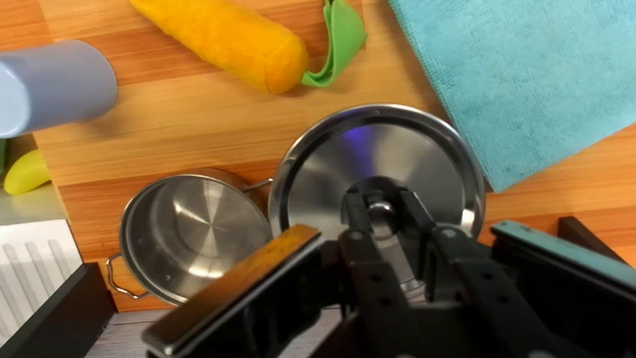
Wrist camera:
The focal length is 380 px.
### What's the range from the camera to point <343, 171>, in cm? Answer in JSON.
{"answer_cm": 18}

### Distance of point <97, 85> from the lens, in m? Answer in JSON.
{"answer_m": 0.23}

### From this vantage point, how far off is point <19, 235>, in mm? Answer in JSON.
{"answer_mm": 295}

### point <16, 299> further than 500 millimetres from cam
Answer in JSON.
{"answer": false}

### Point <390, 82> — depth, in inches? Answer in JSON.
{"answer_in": 9}

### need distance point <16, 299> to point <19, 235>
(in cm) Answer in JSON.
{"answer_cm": 6}

